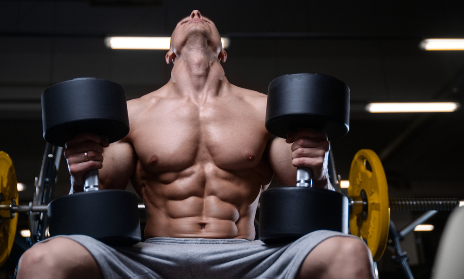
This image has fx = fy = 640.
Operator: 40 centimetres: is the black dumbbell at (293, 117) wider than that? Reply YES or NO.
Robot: NO
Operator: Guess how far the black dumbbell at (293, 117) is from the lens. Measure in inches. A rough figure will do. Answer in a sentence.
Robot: The estimated depth of the black dumbbell at (293, 117) from the camera is 57 inches.
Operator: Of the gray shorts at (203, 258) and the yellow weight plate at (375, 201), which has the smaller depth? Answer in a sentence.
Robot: When the gray shorts at (203, 258) and the yellow weight plate at (375, 201) are compared by distance to the camera, the closer is the gray shorts.
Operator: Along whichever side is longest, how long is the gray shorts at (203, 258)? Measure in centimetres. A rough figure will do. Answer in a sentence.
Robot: The real-world length of the gray shorts at (203, 258) comes to approximately 64 centimetres.
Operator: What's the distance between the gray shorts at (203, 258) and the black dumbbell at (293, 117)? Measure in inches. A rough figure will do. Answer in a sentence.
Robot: The distance of the gray shorts at (203, 258) from the black dumbbell at (293, 117) is about 15 inches.
